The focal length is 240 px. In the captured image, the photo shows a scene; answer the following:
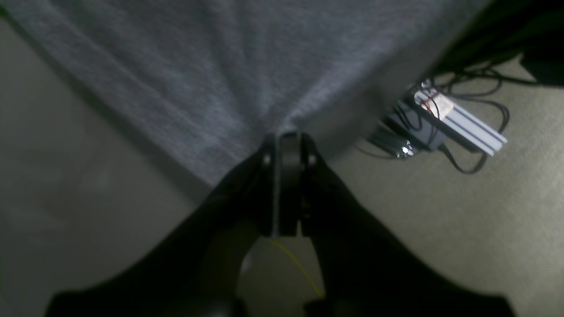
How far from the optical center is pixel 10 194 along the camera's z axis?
176mm
